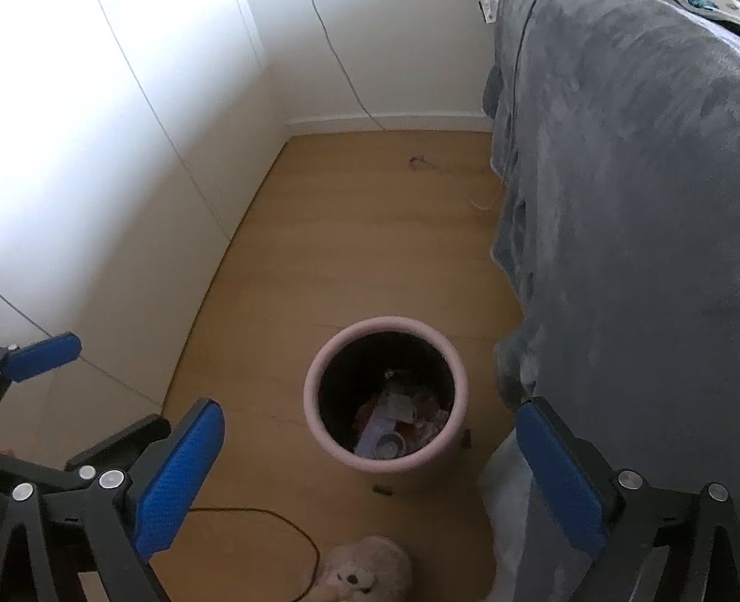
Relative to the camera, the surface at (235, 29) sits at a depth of 69.2 cm.
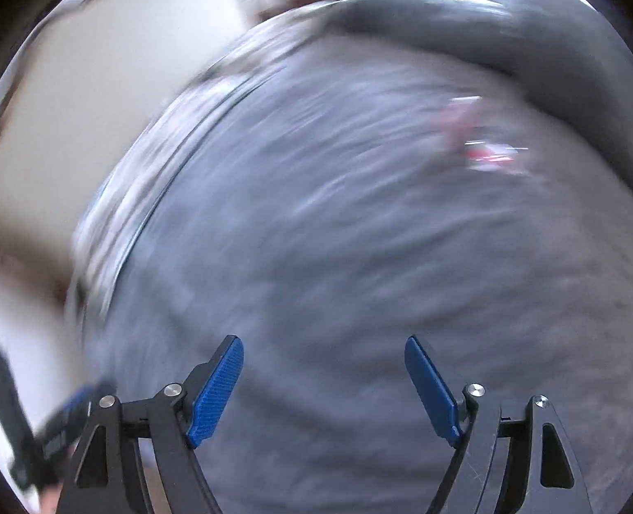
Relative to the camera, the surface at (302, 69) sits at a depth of 52.9 cm.
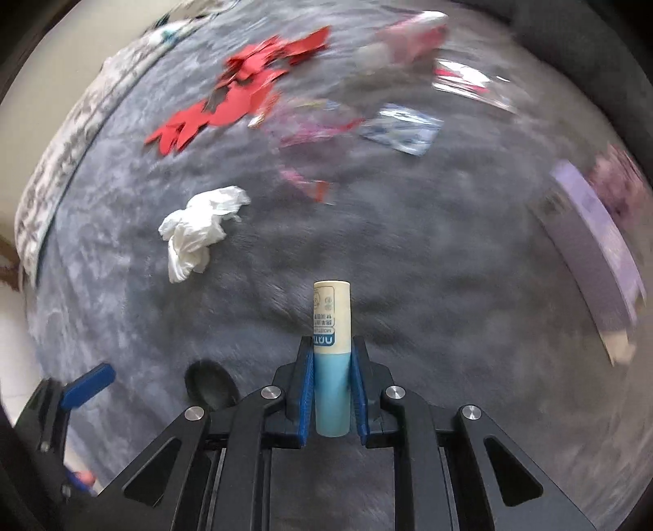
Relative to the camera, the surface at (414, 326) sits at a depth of 11.9 cm.
